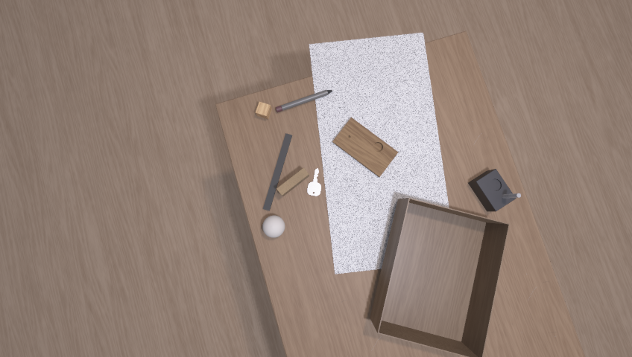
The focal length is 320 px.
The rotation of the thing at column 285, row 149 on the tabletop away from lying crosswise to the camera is 74°.
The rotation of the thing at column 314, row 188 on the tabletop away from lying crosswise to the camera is 81°.
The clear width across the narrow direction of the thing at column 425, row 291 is 7 inches.
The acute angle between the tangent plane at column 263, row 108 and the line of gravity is 90°.
